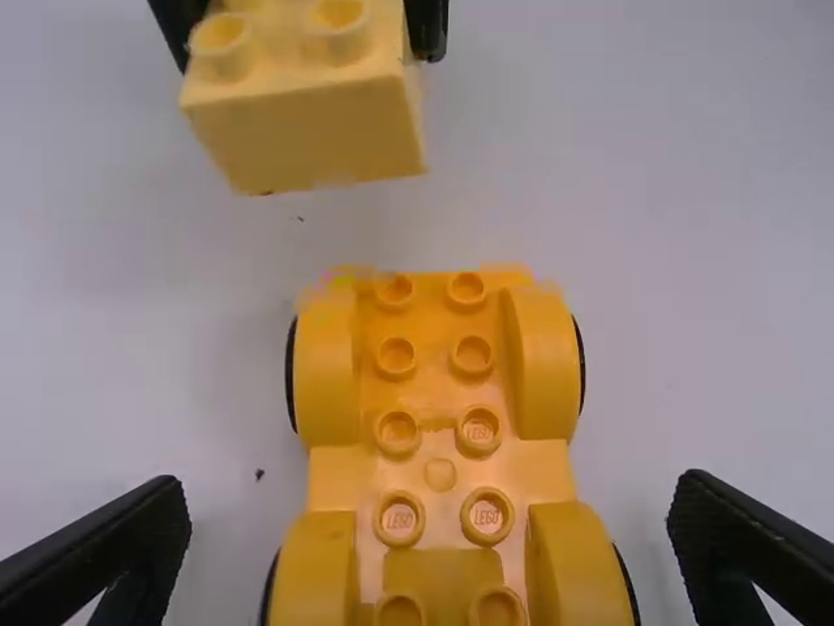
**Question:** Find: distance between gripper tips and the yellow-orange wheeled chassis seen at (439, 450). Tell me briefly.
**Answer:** My estimate: 0.010 metres.

